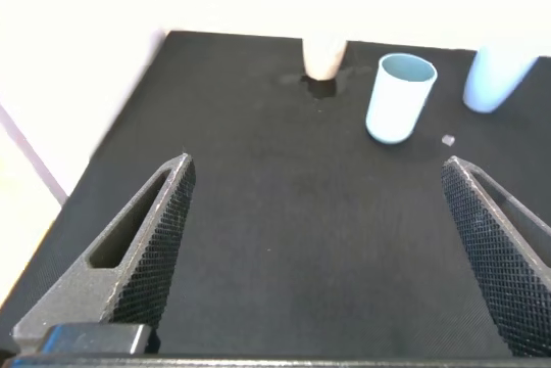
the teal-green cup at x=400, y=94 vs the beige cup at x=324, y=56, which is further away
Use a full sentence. Of the teal-green cup at x=400, y=94 and the beige cup at x=324, y=56, the one farther from the camera is the beige cup.
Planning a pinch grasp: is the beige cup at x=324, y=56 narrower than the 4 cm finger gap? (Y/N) N
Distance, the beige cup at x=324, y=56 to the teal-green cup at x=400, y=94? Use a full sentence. In the real scene, the beige cup at x=324, y=56 and the teal-green cup at x=400, y=94 are separated by 18.1 cm, point to point.
